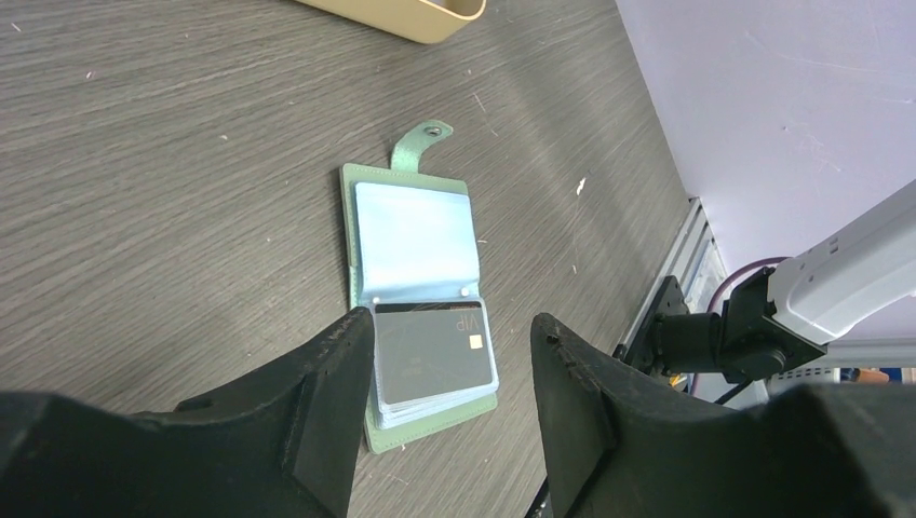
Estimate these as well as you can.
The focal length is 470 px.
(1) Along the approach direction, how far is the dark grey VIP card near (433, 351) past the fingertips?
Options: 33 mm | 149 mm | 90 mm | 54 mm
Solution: 54 mm
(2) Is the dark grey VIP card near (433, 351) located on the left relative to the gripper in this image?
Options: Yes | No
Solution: Yes
